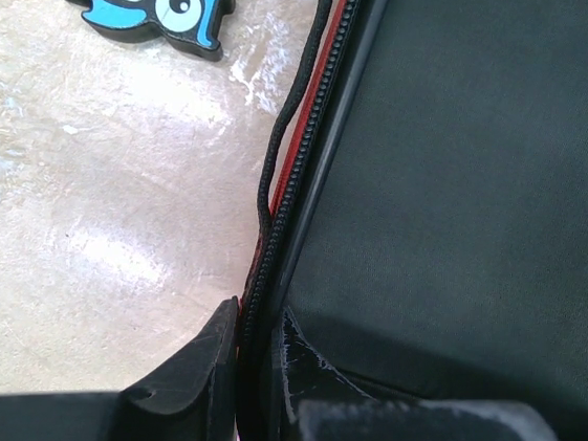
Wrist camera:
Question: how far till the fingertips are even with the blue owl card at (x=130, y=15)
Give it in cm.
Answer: About 9.0 centimeters.

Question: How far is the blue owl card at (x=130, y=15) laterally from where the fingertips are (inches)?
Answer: It's 1.9 inches left.

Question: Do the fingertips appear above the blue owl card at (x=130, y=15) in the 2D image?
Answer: No.

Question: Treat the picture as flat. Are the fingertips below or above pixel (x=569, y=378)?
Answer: The fingertips appear above pixel (x=569, y=378) in the picture.

